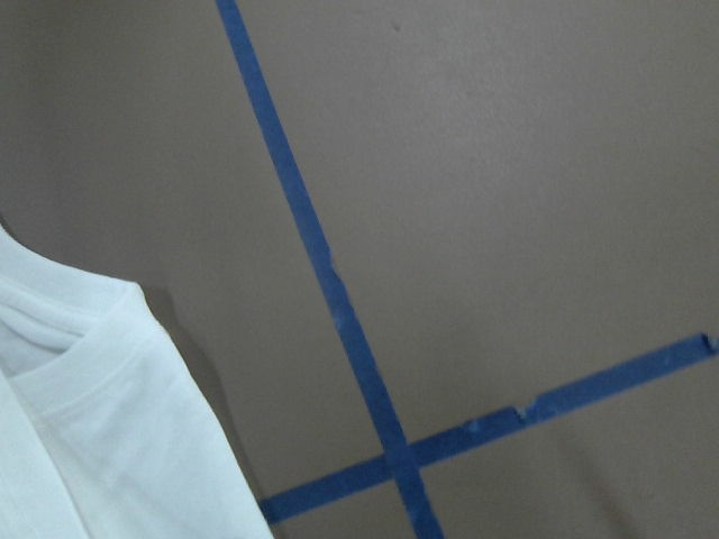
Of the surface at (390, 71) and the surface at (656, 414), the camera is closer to the surface at (656, 414).
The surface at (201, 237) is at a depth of 237 mm.
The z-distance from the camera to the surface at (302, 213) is 232 mm.
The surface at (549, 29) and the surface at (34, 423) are 288 mm apart.
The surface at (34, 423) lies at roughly 223 mm from the camera.
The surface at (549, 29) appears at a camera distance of 237 mm.
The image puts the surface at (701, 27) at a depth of 224 mm.
